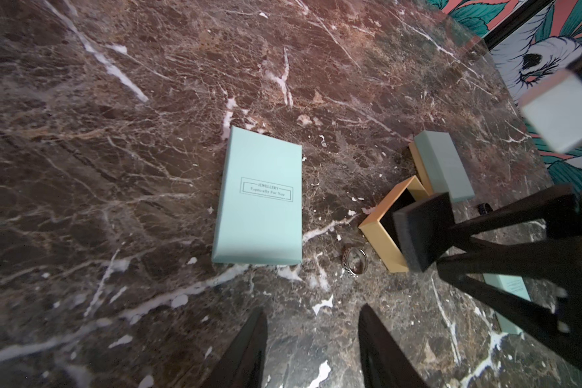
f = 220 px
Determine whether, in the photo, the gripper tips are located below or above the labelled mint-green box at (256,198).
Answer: Below
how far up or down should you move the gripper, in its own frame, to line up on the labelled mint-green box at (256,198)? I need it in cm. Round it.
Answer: Up by 2 centimetres
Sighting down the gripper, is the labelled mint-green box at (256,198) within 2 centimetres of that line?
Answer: No
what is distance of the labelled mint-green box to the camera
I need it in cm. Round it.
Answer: 14 centimetres
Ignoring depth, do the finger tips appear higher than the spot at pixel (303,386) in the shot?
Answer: Yes
